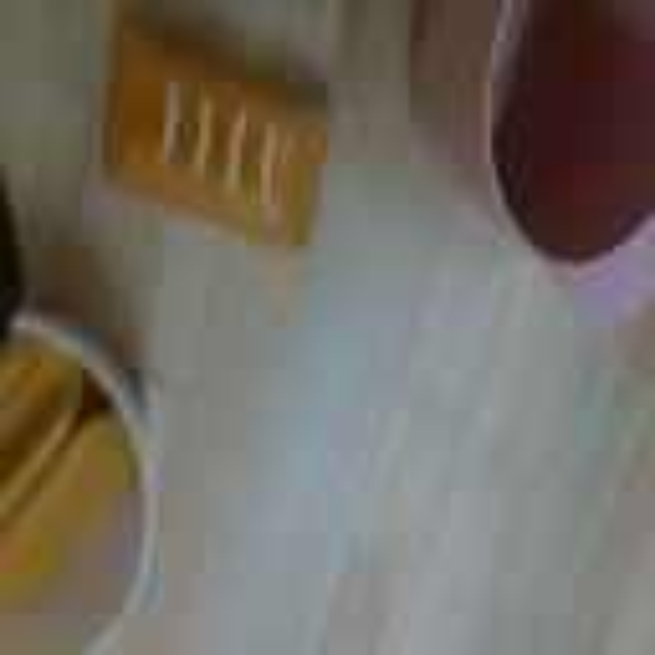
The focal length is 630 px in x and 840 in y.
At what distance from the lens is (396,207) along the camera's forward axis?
306mm

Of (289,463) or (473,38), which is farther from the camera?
(289,463)

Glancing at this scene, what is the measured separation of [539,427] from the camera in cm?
33.9

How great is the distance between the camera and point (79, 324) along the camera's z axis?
305mm

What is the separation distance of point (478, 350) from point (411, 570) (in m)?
0.101

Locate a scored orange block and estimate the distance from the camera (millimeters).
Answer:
(217, 135), 269 millimeters

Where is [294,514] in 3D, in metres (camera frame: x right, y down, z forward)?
(-0.018, 0.076, 0.339)

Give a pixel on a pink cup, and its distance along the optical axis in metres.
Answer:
[570,130], 0.281 metres

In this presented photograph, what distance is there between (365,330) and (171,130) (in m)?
0.118

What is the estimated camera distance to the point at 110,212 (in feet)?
0.968

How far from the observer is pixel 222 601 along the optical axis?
13.65 inches

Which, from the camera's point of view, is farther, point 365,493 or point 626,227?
point 365,493

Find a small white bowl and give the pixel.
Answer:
(135, 488)

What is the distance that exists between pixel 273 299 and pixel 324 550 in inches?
4.32

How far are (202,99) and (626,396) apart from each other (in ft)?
0.802

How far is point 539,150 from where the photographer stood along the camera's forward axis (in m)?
0.296

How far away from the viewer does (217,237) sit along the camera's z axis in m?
0.302

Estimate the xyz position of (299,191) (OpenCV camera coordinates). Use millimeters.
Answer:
(-13, -45, 281)

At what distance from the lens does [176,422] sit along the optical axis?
32.1 centimetres
